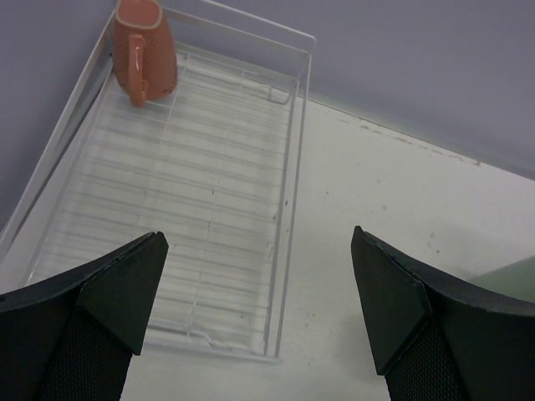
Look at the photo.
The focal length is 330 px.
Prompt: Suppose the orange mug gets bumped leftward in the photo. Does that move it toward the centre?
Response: no

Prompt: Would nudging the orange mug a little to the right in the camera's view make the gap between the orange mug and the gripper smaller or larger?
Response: smaller

